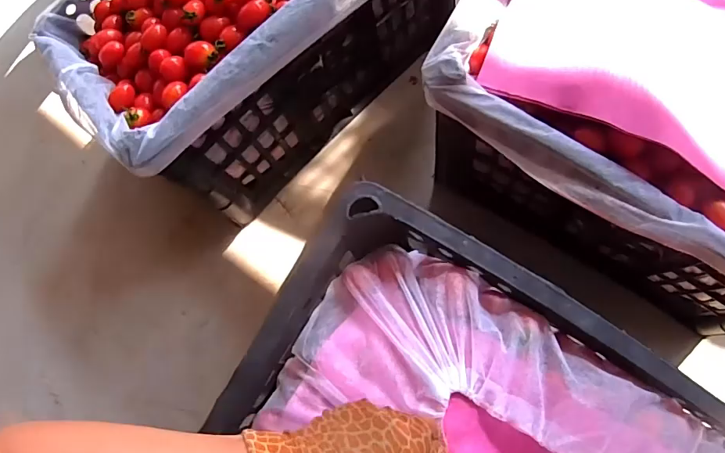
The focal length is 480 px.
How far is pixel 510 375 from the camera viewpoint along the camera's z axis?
325 mm

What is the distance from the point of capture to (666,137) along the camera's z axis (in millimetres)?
330

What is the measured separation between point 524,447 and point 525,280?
0.12 metres

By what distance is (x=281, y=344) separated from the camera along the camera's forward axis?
0.37 metres

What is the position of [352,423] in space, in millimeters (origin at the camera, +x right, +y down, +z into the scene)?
(-6, 122, 281)

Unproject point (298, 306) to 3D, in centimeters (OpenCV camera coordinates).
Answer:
(-5.0, 6.2, 37.0)

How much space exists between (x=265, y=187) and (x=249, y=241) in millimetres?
80

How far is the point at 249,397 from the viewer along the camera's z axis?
37.6 cm

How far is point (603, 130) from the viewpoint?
36.1cm

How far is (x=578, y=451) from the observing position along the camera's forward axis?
0.969ft

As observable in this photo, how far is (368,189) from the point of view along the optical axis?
1.231 ft

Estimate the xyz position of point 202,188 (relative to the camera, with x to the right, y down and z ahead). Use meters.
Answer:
(-0.185, -0.046, 0.538)

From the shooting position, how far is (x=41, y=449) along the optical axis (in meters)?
0.21

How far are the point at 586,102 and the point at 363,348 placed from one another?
270mm

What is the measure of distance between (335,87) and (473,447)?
483 millimetres

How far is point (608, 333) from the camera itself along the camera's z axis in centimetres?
32.6
